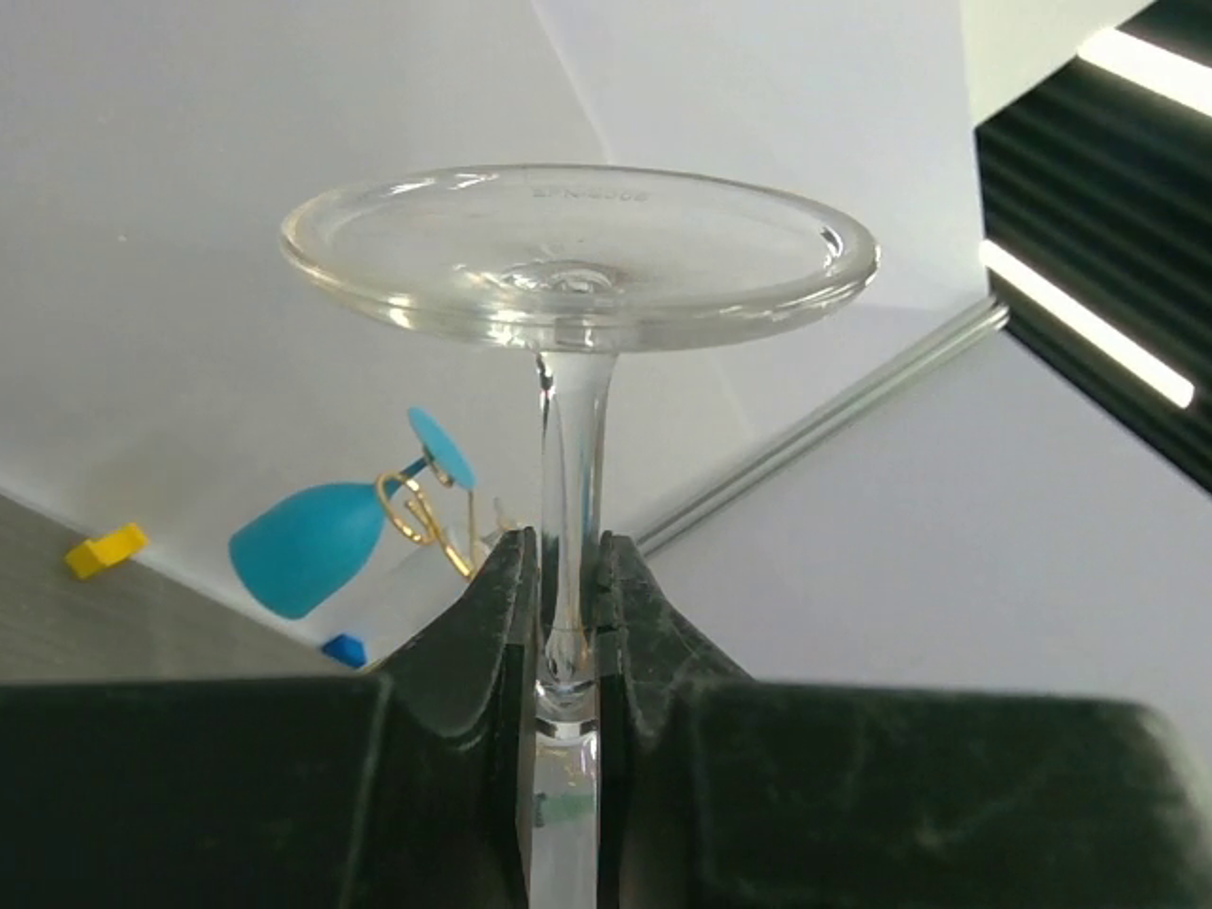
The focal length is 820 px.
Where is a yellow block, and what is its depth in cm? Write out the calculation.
Pixel: (99, 553)
Endpoints: (72, 567), (141, 532)
Apparent size = √((141 - 72)² + (567 - 532)²) = 77 px
Physical size ≈ 7.1 cm
Depth = focal length × physical size / apparent size = 820 × 7.1 / 77 = 75.6 cm
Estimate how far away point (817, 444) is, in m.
1.082
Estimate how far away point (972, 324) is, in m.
1.031
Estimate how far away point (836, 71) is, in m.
0.733
